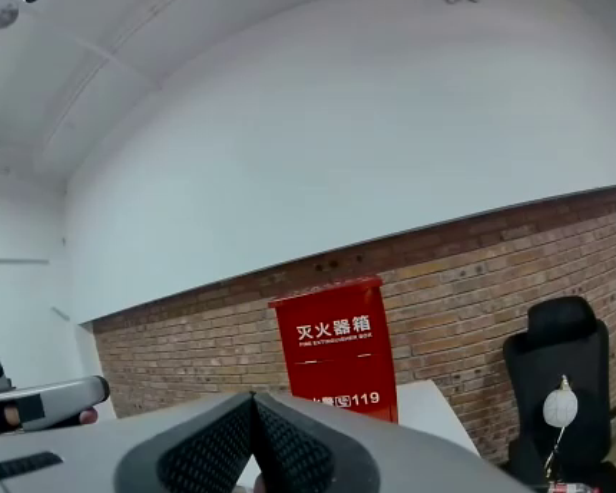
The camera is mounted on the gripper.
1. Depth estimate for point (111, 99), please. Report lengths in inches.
47.0 in.
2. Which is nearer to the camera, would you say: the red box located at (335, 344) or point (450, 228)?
The red box located at (335, 344).
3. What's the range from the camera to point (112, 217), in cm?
127.6 cm.
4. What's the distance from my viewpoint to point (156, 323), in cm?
122.7 cm.
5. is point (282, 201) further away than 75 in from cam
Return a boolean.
False
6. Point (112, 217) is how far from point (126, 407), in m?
1.791 m.
